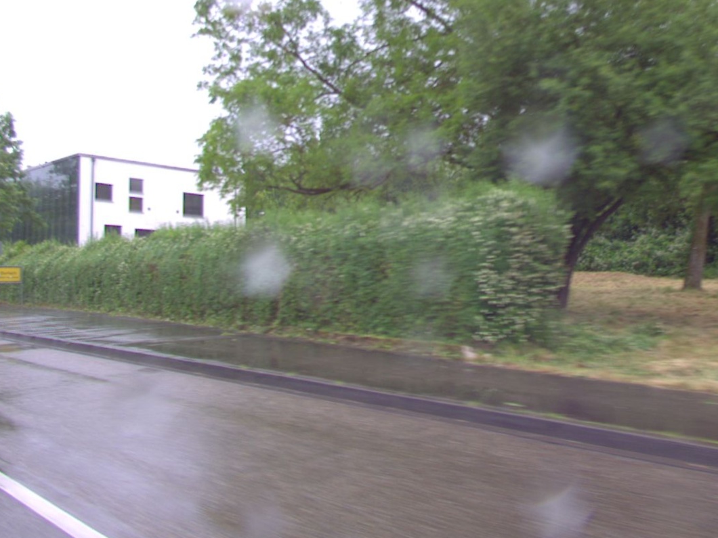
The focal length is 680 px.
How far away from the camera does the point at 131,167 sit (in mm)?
55000

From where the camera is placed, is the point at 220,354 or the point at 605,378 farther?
the point at 220,354

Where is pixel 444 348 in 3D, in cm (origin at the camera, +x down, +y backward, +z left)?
(121, -1045, -136)

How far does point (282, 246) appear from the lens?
14738 mm

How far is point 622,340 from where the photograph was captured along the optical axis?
12.1 meters

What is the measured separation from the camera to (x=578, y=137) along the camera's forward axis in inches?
494

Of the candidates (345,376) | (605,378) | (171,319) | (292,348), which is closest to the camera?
(605,378)

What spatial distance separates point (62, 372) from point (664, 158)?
37.5 feet

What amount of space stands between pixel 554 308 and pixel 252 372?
7.19 m

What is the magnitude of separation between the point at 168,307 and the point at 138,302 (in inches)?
102

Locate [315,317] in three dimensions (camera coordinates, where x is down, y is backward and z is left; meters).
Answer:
(0.91, -13.46, 0.83)

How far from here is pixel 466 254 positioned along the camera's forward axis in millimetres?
10260

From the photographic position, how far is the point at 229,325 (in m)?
16.3

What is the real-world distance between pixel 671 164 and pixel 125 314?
1649 centimetres

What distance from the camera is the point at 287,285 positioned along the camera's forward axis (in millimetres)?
14182

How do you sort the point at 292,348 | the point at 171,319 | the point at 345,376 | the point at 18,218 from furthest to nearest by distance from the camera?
the point at 18,218, the point at 171,319, the point at 292,348, the point at 345,376

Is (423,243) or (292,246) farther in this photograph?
(292,246)

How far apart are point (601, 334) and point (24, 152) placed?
53.0 meters

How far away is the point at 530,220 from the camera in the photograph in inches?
399

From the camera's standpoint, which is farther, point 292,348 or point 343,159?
point 343,159

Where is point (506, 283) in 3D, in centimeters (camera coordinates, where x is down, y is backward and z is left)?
(21, -989, -221)

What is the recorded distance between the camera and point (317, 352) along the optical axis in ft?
43.5

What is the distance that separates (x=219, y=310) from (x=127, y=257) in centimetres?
753
